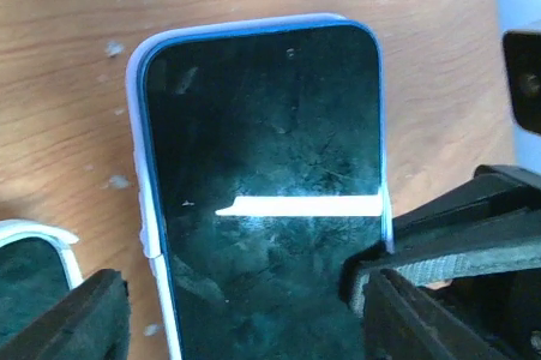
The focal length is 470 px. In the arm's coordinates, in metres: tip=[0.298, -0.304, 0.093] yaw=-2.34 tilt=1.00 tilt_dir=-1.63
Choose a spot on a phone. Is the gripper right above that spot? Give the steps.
Phone: pixel (258, 119)
Going straight down, the gripper lands at: (81, 266)
Error right in the picture ≈ 0.024 m
Error up in the picture ≈ 0.041 m
Picture right, in the arm's axes = (cos(yaw), sin(yaw)) = (cos(-2.34), sin(-2.34)) = (-0.696, -0.718)
Picture up, in the arm's axes = (-sin(yaw), cos(yaw)) = (0.718, -0.696)
Move = error right × picture right + error up × picture up = 0.024 × (-0.696, -0.718) + 0.041 × (0.718, -0.696) = (0.013, -0.046) m
Target = tip + move = (0.298, -0.304) + (0.013, -0.046) = (0.311, -0.350) m
Distance to move = √(0.013² + (-0.046)²) = 0.048 m
Lined up (within 0.02 m)? 0.048 ≥ 0.02, so no
